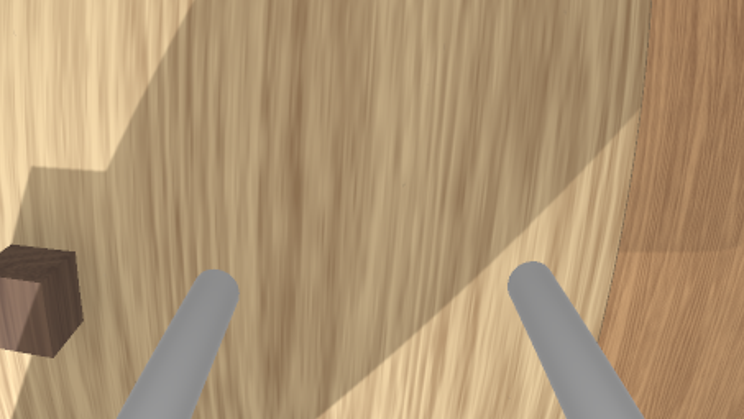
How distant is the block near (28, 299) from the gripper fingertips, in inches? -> 7.5 in away.
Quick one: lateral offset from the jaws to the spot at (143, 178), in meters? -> I'd say 0.112 m to the left.
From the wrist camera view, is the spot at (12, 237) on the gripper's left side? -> yep
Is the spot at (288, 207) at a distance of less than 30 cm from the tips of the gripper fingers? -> yep
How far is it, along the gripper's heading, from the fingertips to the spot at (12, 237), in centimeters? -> About 11.9 cm.
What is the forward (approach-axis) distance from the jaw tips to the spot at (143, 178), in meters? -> Close to 0.124 m.
